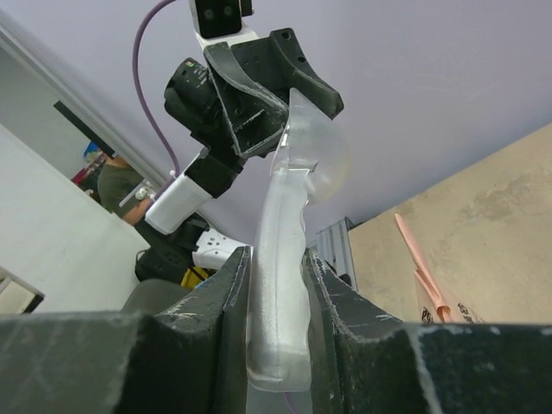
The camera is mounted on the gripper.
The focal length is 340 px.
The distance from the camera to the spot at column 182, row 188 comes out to 49.2 cm.
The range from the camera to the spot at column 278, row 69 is 30.2 cm.
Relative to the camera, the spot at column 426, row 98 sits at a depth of 70.7 cm.
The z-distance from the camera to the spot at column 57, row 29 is 65.1 cm.
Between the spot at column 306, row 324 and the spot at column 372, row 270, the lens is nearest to the spot at column 306, row 324.
